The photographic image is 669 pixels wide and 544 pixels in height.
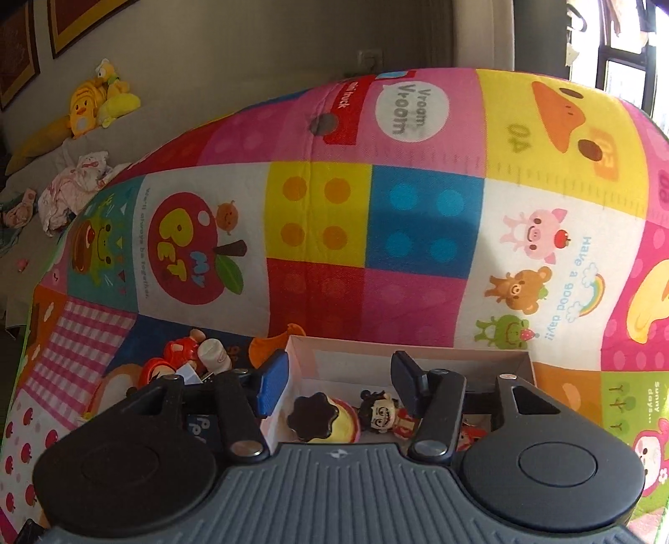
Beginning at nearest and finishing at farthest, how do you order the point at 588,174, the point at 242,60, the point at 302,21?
the point at 588,174
the point at 302,21
the point at 242,60

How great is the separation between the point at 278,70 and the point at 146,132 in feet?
1.68

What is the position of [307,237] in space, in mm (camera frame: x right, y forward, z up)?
(-29, 292, 42)

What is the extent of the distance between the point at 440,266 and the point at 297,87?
0.79 metres

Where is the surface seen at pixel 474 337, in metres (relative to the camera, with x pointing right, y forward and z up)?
(0.144, 0.306, -0.059)

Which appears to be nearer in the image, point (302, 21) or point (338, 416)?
point (338, 416)

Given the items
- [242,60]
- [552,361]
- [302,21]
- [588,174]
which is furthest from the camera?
[242,60]

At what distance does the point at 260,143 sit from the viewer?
0.29 meters

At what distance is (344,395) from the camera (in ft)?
0.88

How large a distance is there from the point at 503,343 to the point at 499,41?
1.434 ft

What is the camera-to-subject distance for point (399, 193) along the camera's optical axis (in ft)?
0.86

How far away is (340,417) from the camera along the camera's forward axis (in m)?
0.22

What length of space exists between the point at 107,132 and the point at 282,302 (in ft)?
3.77

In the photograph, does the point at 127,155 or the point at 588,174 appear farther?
the point at 127,155

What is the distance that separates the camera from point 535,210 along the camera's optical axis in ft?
0.78

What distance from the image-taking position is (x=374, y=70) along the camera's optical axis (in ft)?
2.82

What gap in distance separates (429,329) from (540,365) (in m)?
0.13

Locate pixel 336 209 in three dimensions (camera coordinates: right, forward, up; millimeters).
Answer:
(-2, 278, 66)

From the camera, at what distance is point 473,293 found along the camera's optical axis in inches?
11.26

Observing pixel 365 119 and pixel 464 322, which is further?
pixel 464 322

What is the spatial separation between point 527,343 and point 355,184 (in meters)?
0.25

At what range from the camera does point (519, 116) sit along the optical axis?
229mm

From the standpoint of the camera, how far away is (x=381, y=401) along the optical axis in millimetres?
236
